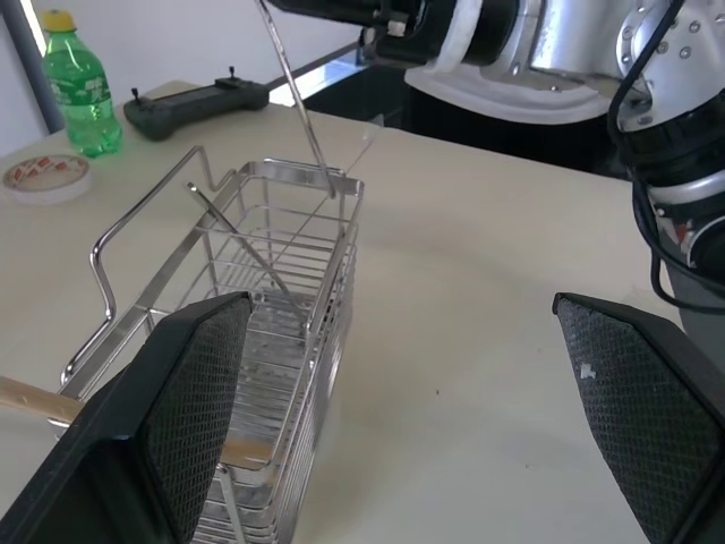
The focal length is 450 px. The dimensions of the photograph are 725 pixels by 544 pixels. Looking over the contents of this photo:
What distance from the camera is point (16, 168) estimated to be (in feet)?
1.720

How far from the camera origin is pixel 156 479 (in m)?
0.060

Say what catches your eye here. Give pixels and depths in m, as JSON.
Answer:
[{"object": "green bottle", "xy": [80, 85], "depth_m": 0.523}, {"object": "tape roll", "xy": [47, 177], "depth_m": 0.519}]

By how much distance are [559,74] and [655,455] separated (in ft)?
0.713

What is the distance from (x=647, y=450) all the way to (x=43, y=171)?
0.644 m

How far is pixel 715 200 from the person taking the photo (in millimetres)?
239

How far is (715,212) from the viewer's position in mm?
242

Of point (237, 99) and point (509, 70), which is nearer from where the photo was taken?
point (509, 70)

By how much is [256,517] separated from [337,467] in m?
0.107

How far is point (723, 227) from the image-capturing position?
242 mm

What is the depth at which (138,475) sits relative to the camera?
58 mm

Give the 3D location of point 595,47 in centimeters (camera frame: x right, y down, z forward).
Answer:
(11.8, -11.6, 22.3)

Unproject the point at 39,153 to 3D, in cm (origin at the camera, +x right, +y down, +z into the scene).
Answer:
(-41.7, -15.7, 56.8)

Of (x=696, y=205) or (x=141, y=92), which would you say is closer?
(x=696, y=205)

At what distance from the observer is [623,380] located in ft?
0.249

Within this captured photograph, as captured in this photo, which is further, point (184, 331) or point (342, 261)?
point (342, 261)

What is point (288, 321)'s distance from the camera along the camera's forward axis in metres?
0.352

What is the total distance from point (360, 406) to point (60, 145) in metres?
0.549
